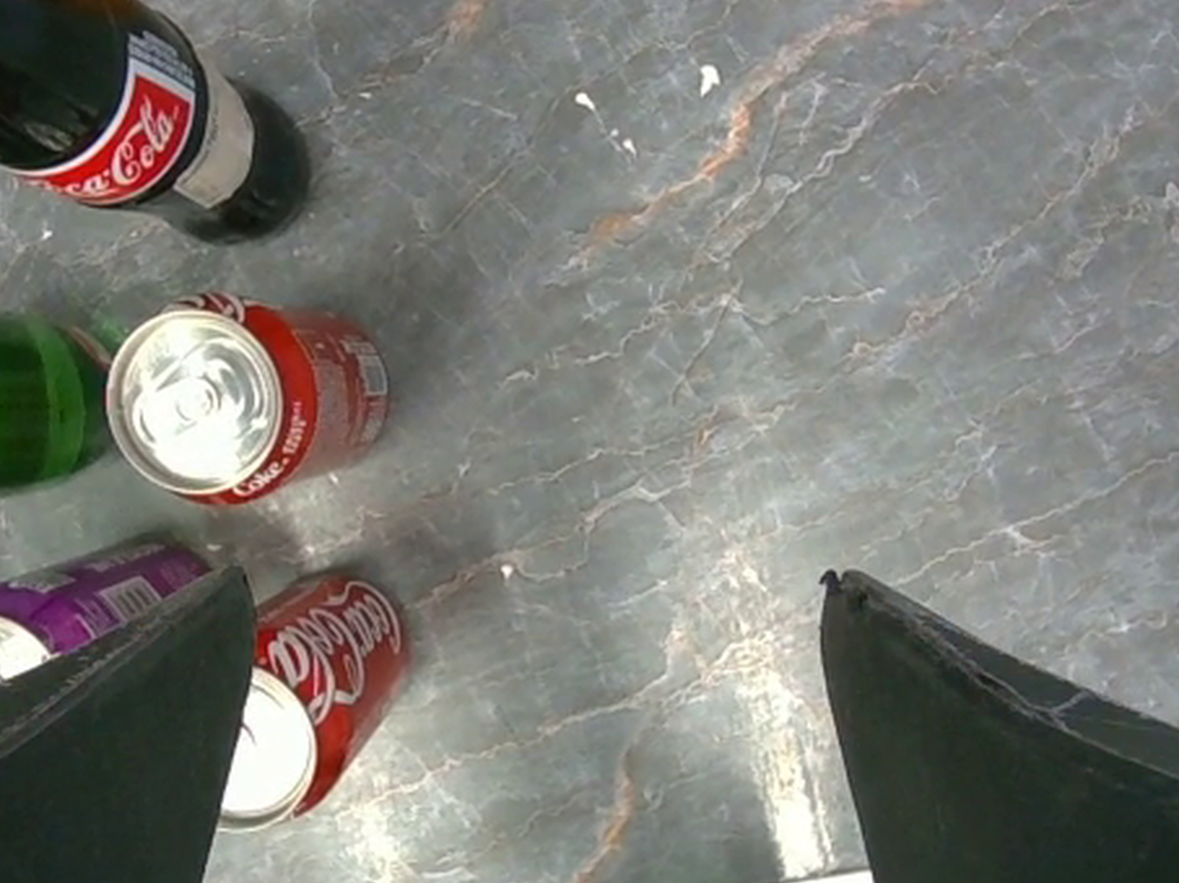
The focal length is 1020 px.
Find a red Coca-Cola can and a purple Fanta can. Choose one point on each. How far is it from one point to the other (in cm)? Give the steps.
Red Coca-Cola can: at (237, 396), depth ~ 29.7 cm
Purple Fanta can: at (6, 629), depth ~ 31.1 cm
Offset across the image ~ 10.4 cm
Depth offset = 31.1 - 29.7 = 1.4 cm
Straight-line distance = sqrt(offset across the image**2 + depth offset**2) = sqrt(10.4**2 + 1.4**2) = 10.5 cm
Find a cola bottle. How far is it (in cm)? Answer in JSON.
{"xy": [22, 53], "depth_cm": 23.3}
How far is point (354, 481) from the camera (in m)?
0.414
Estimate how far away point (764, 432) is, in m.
0.397
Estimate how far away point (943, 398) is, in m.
0.389
